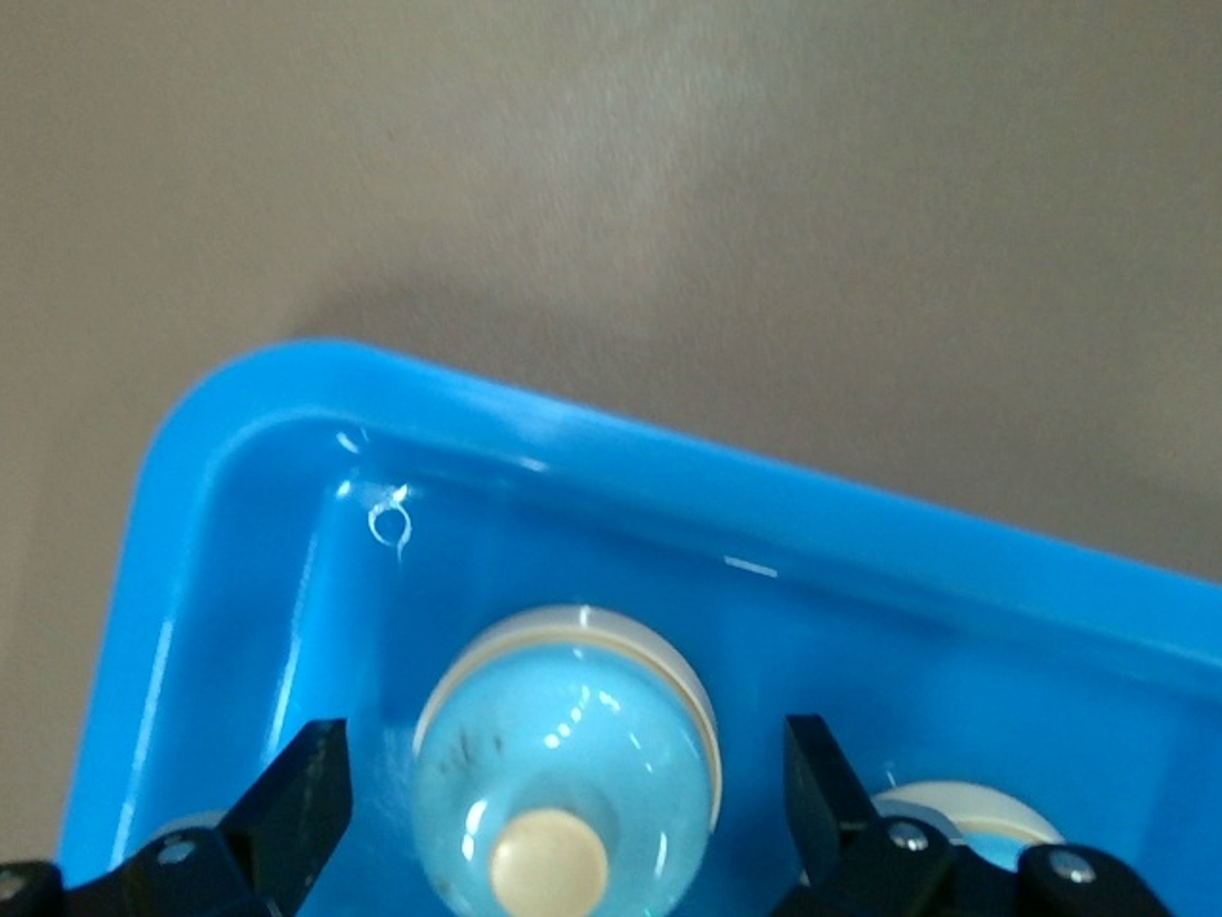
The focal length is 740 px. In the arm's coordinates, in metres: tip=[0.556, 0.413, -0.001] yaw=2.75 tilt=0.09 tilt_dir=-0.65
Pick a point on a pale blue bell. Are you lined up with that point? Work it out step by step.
Pale blue bell: pixel (568, 765)
Going straight down, the gripper lands at: (566, 730)
Error right in the image ≈ 0.007 m
Error up in the image ≈ 0.016 m (measured in the arm's xy plane; from this camera angle, the point appears below the landing spot)
Image right, in the arm's axes = (cos(yaw), sin(yaw)) = (cos(2.75), sin(2.75)) = (-0.924, 0.382)
Image up, in the arm's axes = (-sin(yaw), cos(yaw)) = (-0.382, -0.924)
Move = error right × image right + error up × image up = 0.007 × (-0.924, 0.382) + 0.016 × (-0.382, -0.924) = (-0.013, -0.012) m
New position = tip + move = (0.556, 0.413) + (-0.013, -0.012) = (0.543, 0.401) m
Distance to move = √((-0.013)² + (-0.012)²) = 0.018 m
Lined up (within 0.02 m)? 0.018 < 0.02, so yes
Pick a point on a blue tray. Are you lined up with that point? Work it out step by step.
Blue tray: pixel (230, 438)
Going straight down, the gripper lands at: (566, 730)
Error right in the image ≈ -0.055 m
Error up in the image ≈ 0.067 m
Image right, in the arm's axes = (cos(yaw), sin(yaw)) = (cos(2.75), sin(2.75)) = (-0.924, 0.382)
Image up, in the arm's axes = (-sin(yaw), cos(yaw)) = (-0.382, -0.924)
Move = error right × image right + error up × image up = -0.055 × (-0.924, 0.382) + 0.067 × (-0.382, -0.924) = (0.025, -0.083) m
New position = tip + move = (0.556, 0.413) + (0.025, -0.083) = (0.581, 0.330) m
Distance to move = √(0.025² + (-0.083)²) = 0.087 m
Lined up (within 0.02 m)? 0.087 ≥ 0.02, so no
